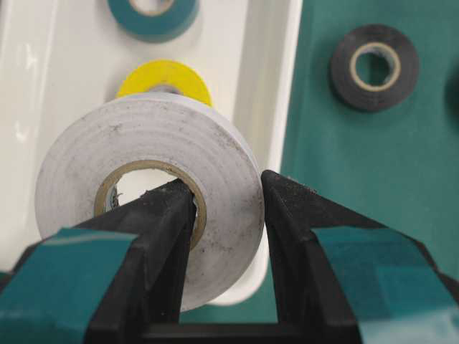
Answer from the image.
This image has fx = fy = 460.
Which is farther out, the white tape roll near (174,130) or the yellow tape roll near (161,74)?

the yellow tape roll

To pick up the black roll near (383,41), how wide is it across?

6.8 cm

